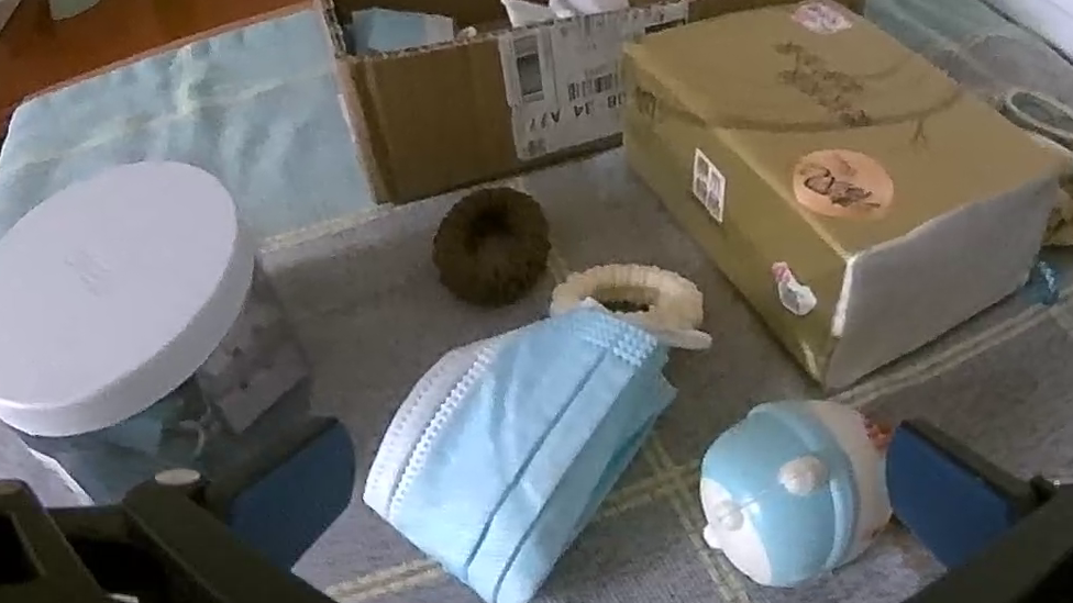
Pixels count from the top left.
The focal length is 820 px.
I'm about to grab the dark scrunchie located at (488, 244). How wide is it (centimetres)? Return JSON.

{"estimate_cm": 4}

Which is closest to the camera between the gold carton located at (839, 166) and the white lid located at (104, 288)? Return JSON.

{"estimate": "white lid"}

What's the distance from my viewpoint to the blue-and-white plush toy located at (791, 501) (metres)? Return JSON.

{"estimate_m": 0.17}

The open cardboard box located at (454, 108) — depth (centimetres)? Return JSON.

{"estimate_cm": 30}

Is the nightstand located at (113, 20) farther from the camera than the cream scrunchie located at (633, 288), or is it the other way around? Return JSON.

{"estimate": "nightstand"}

